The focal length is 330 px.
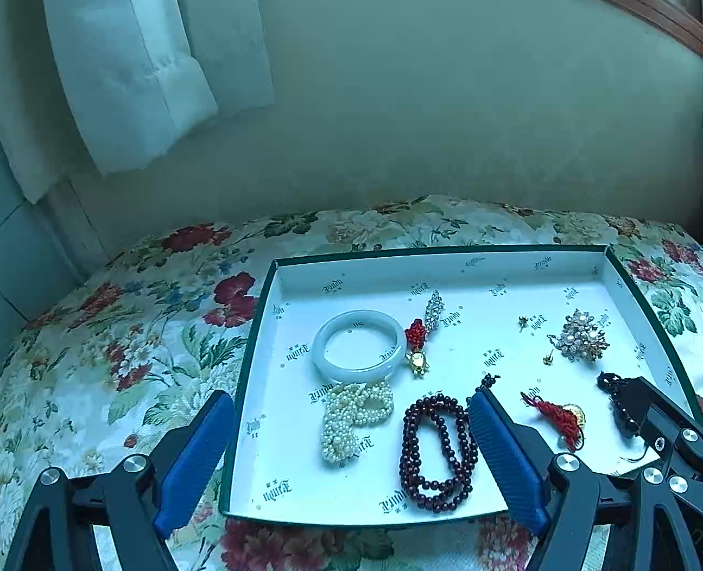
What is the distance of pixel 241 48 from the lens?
281 mm

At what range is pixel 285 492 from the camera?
0.174m

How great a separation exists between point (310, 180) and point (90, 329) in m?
0.359

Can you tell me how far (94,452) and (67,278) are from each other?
0.519 metres

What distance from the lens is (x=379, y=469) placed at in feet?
0.593

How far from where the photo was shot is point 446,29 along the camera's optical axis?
1.061 feet

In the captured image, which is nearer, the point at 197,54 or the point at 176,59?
the point at 176,59

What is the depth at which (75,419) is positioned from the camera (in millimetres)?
214

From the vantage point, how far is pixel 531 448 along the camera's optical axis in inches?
2.96

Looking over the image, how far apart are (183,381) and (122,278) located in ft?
0.844

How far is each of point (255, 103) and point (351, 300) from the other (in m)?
0.252

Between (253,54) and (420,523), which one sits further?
(253,54)

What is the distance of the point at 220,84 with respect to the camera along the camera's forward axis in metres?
0.292

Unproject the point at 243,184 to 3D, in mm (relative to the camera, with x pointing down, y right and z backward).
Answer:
(-153, -161, -468)

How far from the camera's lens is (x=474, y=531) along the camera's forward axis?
5.69 inches

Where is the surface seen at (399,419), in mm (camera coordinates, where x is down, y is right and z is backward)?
(87, 32, -205)

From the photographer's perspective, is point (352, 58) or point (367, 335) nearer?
point (367, 335)
